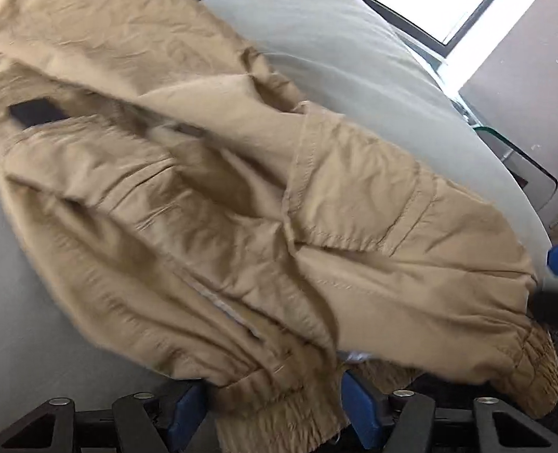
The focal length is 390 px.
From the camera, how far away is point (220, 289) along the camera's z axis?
119mm

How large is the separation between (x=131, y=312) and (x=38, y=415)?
4.5cm

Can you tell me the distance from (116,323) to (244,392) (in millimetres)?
46

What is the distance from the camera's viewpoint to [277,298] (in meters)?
0.122

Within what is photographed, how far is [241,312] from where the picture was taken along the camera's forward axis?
0.119 metres

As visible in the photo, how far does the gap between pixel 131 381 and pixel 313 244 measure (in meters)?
0.078

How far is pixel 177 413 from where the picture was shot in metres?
0.089

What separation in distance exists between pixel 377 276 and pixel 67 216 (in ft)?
0.363

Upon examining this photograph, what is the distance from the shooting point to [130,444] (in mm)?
68

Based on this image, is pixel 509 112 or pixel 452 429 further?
pixel 509 112

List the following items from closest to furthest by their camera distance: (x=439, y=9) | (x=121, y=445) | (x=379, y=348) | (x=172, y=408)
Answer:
(x=121, y=445) → (x=172, y=408) → (x=379, y=348) → (x=439, y=9)

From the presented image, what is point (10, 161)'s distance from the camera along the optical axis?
12.0cm

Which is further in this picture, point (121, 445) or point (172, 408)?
point (172, 408)

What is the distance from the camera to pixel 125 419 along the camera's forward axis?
7.8 centimetres

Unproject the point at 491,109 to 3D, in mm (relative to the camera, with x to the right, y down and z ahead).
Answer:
(747, -443, 1192)

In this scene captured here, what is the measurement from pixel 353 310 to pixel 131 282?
0.074 metres

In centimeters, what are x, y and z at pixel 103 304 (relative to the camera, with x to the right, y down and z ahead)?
(-5.5, 2.3, 11.1)

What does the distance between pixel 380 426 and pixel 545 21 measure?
1394 millimetres

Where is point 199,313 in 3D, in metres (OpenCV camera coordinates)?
(-0.025, 0.027, 0.117)

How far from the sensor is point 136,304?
0.370 ft

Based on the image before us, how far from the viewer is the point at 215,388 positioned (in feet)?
0.371

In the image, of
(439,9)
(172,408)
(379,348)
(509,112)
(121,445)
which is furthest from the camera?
(509,112)

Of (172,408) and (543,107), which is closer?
(172,408)
